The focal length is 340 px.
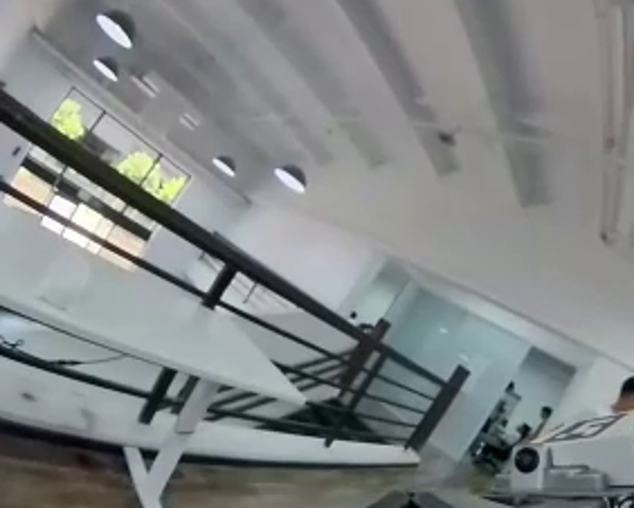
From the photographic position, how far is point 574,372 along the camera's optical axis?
4687 millimetres

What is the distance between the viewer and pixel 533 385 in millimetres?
5002

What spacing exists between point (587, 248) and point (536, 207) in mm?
1074

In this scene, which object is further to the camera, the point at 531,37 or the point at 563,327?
the point at 563,327

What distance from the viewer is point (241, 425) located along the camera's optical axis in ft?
7.98

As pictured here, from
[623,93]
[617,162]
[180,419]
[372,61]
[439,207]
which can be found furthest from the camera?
[439,207]

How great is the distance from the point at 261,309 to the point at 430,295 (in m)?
3.67

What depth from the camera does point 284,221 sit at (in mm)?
8327

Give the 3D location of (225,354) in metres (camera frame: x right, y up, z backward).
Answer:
(-0.317, -0.327, -1.133)

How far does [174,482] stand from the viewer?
1.50m

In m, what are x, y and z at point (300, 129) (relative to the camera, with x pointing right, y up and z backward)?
(-0.407, 2.662, -7.430)

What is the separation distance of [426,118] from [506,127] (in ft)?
5.35

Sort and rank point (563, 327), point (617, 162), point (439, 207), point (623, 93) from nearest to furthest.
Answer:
point (623, 93) → point (617, 162) → point (563, 327) → point (439, 207)

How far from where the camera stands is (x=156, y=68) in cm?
696.3

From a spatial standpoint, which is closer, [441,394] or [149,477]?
[149,477]

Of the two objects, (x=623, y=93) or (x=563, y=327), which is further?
(x=563, y=327)

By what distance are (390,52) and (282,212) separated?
479.6 cm

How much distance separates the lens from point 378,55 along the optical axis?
14.548ft

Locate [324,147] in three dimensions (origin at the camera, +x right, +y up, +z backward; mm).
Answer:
(130, 2389, -7759)

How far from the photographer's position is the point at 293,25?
513.8 cm

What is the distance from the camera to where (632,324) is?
294.2 centimetres

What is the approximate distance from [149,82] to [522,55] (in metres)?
6.88

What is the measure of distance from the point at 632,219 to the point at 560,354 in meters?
2.98
